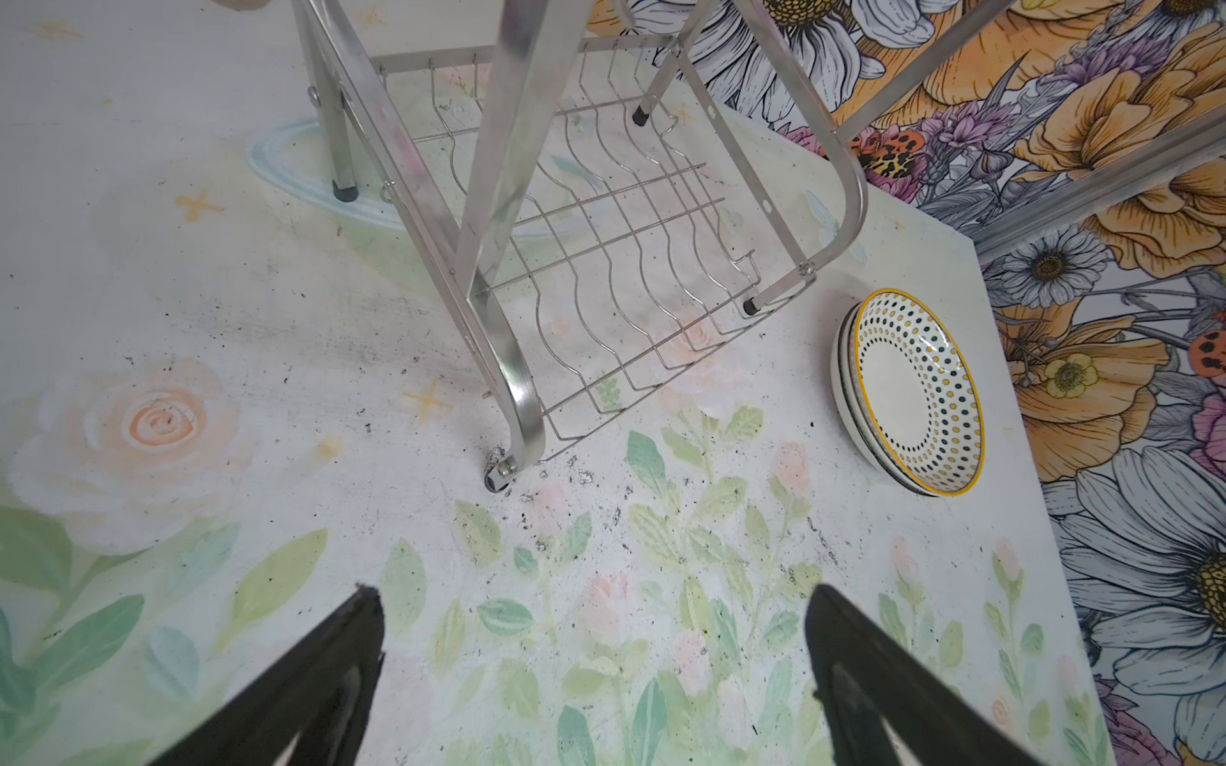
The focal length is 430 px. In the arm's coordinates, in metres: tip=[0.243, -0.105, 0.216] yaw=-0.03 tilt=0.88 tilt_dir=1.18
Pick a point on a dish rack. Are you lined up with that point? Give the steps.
Dish rack: pixel (551, 195)
Going straight down, the gripper lands at: (475, 560)
Error right in the image ≈ 0.043 m
Error up in the image ≈ 0.284 m
Image right, in the arm's axes = (cos(yaw), sin(yaw)) = (cos(-0.03), sin(-0.03)) = (1.000, -0.030)
Image up, in the arm's axes = (-sin(yaw), cos(yaw)) = (0.030, 1.000)
Move = error right × image right + error up × image up = 0.043 × (1.000, -0.030) + 0.284 × (0.030, 1.000) = (0.052, 0.283) m
Goal = tip + move = (0.243, -0.105) + (0.052, 0.283) = (0.295, 0.178) m
Length of the move = √(0.052² + 0.283²) = 0.288 m
Lined up (within 0.02 m)? 0.288 ≥ 0.02, so no
